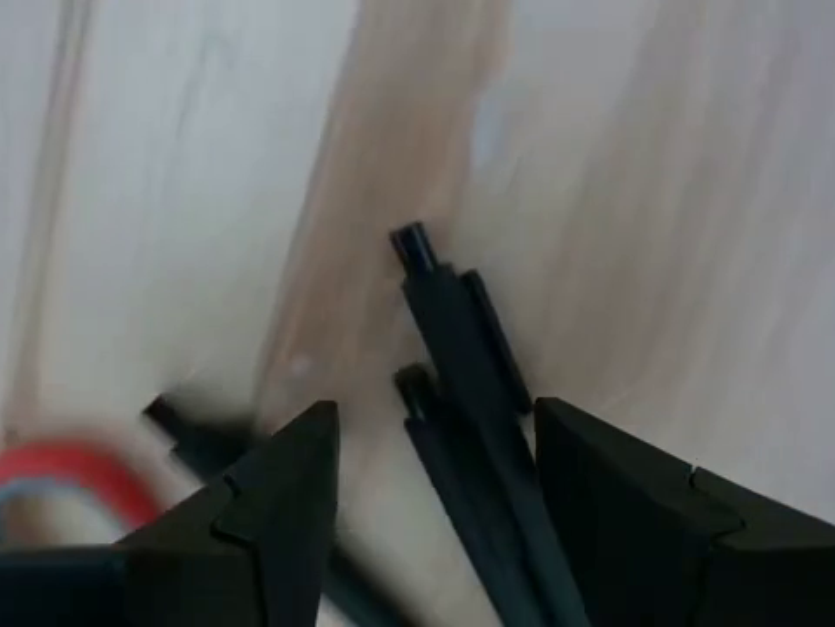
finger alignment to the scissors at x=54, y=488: 75 millimetres to the left, 14 millimetres down.
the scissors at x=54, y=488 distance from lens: 111 millimetres.
